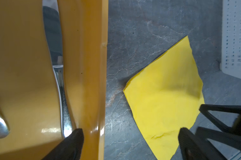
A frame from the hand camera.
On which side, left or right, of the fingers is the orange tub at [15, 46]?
Left, that's it.
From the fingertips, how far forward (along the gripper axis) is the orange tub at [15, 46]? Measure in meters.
0.056 meters along the approach axis.
